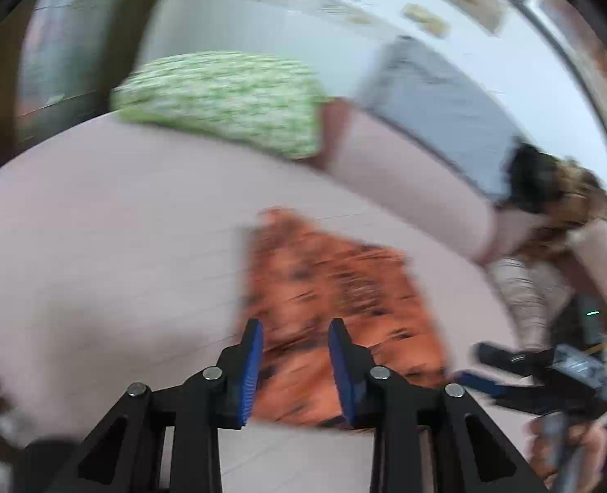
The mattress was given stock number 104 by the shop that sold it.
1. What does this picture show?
A blurry view over a gripper shows a pale bed with a patterned pillow and a crumpled cloth on it, and a person at the right beside another gripper-like device.
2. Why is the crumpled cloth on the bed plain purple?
The crumpled cloth isn't plain purple; it's orange with dark markings.
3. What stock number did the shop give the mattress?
The shop gave the mattress stock number 104.
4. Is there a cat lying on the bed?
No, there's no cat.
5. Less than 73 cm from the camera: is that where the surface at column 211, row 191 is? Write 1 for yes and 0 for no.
1
